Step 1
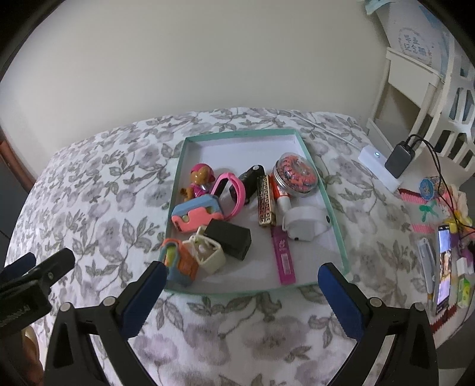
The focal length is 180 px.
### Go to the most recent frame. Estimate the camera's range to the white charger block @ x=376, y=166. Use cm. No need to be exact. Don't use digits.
thirty centimetres

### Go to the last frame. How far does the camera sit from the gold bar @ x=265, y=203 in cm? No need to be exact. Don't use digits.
twenty-five centimetres

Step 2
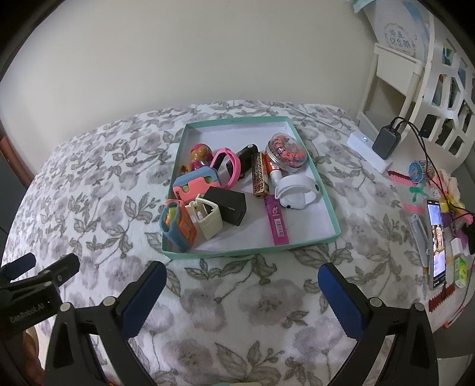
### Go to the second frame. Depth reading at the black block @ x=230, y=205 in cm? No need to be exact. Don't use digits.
twenty-two centimetres

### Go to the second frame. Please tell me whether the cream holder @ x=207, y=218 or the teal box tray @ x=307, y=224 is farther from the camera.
the teal box tray

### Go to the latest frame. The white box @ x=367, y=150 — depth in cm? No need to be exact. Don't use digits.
thirty-two centimetres

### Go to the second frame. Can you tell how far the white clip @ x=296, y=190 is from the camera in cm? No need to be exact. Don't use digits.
twenty-five centimetres

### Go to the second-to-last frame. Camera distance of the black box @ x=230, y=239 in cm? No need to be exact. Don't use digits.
twenty-one centimetres

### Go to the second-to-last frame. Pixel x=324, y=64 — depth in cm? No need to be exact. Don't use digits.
thirty-four centimetres

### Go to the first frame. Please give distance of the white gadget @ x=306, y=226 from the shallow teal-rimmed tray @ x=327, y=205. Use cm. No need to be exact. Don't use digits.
five centimetres

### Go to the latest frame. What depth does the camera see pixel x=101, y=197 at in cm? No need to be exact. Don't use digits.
thirty centimetres

